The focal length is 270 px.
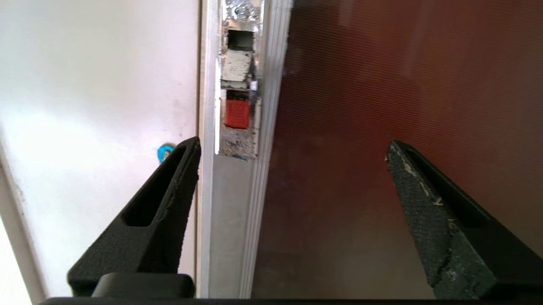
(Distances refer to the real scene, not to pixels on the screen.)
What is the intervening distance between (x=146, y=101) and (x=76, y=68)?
0.490 ft

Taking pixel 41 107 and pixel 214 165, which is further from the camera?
pixel 41 107

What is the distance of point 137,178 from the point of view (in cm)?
57.4

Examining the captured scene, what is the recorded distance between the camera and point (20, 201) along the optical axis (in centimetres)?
69.2

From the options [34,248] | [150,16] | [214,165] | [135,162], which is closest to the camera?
[214,165]

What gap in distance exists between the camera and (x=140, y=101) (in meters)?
0.503

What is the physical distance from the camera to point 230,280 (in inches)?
12.20

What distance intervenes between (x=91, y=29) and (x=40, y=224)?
0.549 metres

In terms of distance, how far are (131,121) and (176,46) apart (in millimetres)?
177

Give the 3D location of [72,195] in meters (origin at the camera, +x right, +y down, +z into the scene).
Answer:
(-0.471, 0.102, 0.640)

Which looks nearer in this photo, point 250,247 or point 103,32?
point 250,247

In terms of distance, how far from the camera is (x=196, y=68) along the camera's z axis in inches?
17.80

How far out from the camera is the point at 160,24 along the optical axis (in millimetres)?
440

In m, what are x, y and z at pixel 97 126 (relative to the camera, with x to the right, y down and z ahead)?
(-0.352, -0.053, 0.547)

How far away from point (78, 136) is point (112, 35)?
23.5 centimetres

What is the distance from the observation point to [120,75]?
1.618 ft

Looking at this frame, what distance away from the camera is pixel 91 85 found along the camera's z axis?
0.515 meters

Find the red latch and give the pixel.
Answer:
[237,114]
